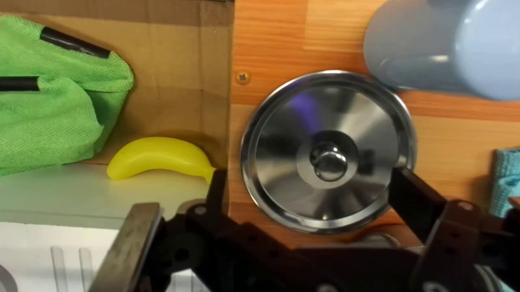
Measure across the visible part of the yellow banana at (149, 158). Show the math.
True size ≈ 8.3 cm
Endpoints: (113, 157), (209, 161)
Size in pixels = √((209 - 113)² + (161 - 157)²) = 96 px
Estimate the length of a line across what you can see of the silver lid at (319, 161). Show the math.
True size ≈ 9.8 cm
Endpoints: (282, 224), (371, 78)
Size in pixels = √((371 - 282)² + (224 - 78)²) = 171 px
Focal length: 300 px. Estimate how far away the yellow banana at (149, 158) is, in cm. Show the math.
Distance from the camera = focal length · true size / size in pixels = 300 · 8.3 / 96 = 25.9 cm
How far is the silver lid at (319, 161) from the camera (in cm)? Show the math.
Distance from the camera = focal length · true size / size in pixels = 300 · 9.8 / 171 = 17.2 cm
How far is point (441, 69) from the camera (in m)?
0.10
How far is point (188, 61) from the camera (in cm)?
25.3
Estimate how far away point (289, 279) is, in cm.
7.1
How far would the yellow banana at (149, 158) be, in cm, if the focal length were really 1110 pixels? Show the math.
Distance from the camera = focal length · true size / size in pixels = 1110 · 8.3 / 96 = 96.0 cm
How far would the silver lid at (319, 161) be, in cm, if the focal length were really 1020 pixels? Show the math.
Distance from the camera = focal length · true size / size in pixels = 1020 · 9.8 / 171 = 58.5 cm
